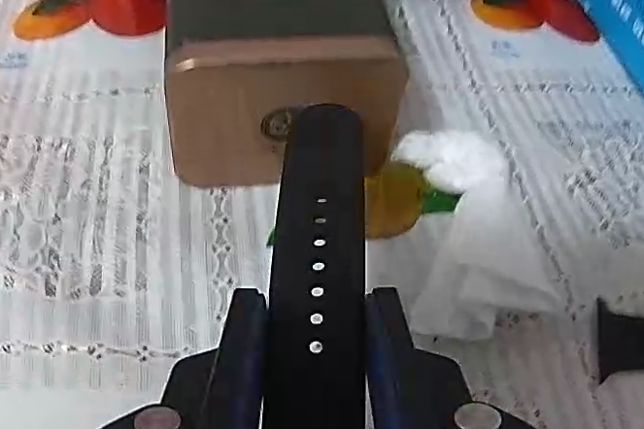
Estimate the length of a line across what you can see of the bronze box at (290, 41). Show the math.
Actual size ≈ 7.6 cm
Edges: (164, 41), (397, 41)
Size in the image = 397 - 164 = 233 px
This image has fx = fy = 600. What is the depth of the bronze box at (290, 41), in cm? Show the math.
Depth = focal length * actual size / size in the image = 600 * 7.6 / 233 = 19.6 cm
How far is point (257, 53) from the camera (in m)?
0.184
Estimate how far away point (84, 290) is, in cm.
18.9
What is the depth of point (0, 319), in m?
0.177
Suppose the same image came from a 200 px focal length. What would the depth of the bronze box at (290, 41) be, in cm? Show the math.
Depth = focal length * actual size / size in the image = 200 * 7.6 / 233 = 6.5 cm
